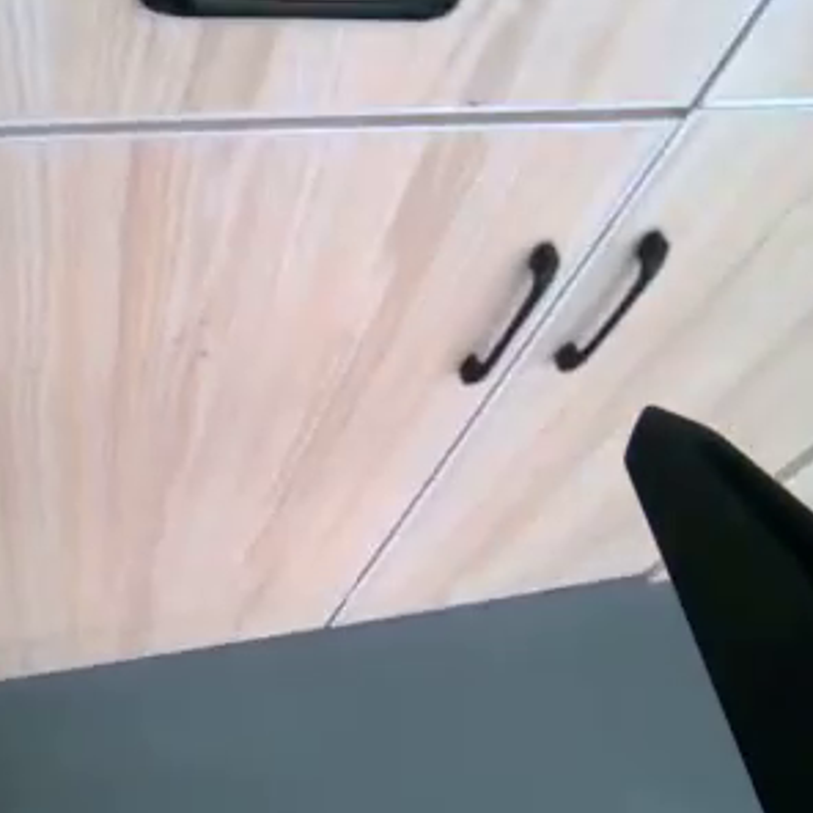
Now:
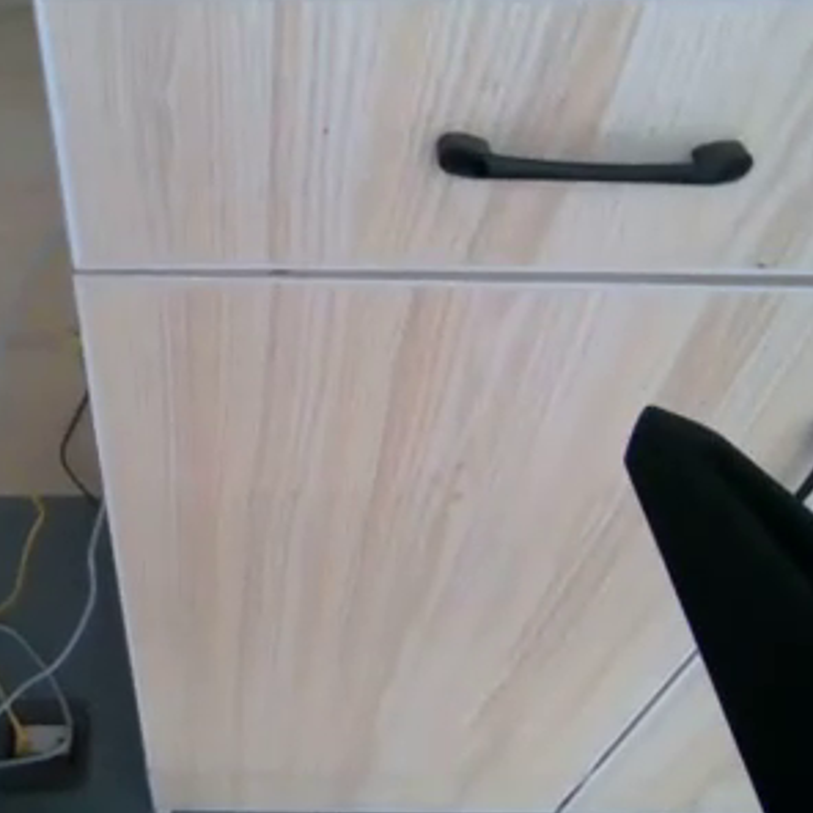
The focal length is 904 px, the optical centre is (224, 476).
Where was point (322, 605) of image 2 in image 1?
[83, 474]
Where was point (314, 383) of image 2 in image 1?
[38, 251]
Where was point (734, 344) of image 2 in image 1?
[452, 184]
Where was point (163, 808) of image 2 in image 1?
out of view
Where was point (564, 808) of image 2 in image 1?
[334, 620]
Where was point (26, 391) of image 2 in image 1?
out of view
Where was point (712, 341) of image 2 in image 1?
[432, 182]
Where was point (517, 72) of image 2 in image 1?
out of view
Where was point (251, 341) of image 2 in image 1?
out of view
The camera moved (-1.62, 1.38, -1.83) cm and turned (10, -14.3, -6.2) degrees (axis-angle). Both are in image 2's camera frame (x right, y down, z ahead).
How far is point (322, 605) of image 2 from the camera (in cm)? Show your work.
In image 1: (83, 474)
Lens distortion: small
Corrected for the turn = (83, 474) rotated by (-10, 14.3, 6.2) degrees = (302, 630)
Parallax in y = 630 - 605 = 25 px
Pixels from centre = 630 - 476 = 154 px
Depth = (focal length * move down - pixels from centre * move ahead) / parallax = (904 * 1.38 - 154 * (-1.83)) / 25 = (1247.52 - (-281.82)) / 25 = 1529.34 / 25 = 61.2 cm
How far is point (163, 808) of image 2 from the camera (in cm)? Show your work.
In image 1: out of view, so can't triangulate
Depth by eye ~ 105.5 cm
